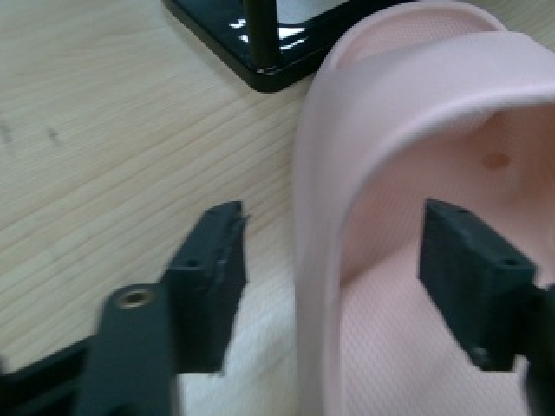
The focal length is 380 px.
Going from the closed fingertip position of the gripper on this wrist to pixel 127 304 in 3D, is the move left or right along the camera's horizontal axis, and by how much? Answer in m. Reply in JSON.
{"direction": "left", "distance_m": 0.041}

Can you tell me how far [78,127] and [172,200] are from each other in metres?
0.076

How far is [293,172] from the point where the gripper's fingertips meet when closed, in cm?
7.1

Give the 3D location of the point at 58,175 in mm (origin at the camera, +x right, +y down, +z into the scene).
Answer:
(-109, -16, 193)

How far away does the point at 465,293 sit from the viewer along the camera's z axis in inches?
2.97

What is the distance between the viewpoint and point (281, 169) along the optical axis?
7.37 inches

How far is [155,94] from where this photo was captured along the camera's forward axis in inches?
8.69

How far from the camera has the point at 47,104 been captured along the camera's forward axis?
0.725 ft

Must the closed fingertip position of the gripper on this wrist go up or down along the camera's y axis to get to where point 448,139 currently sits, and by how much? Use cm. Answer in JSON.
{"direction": "up", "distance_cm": 3.9}

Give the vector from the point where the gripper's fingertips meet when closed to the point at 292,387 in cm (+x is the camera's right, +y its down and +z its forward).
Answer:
(-1.0, 5.7, 2.3)

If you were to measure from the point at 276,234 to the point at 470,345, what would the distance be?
0.341 ft

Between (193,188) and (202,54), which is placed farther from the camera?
(202,54)

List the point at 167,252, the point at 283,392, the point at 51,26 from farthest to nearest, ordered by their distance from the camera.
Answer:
the point at 51,26 > the point at 167,252 > the point at 283,392

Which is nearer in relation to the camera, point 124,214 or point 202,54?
point 124,214

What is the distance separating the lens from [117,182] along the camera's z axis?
18.9 cm

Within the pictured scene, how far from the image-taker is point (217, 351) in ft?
0.247

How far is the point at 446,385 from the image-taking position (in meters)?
0.121

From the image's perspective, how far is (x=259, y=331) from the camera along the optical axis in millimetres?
147

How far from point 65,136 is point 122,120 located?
0.031 metres

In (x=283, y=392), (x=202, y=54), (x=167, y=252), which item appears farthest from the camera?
(x=202, y=54)

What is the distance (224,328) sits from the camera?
8.0cm

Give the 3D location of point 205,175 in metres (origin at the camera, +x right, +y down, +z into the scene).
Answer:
(-0.035, -0.016, 0.188)

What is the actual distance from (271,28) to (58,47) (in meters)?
0.153

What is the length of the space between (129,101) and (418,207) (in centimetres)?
16.9

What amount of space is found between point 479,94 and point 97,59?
23.0 cm

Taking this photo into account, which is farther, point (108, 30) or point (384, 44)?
point (108, 30)

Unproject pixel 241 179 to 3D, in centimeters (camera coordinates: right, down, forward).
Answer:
(-1.7, -1.4, 18.5)
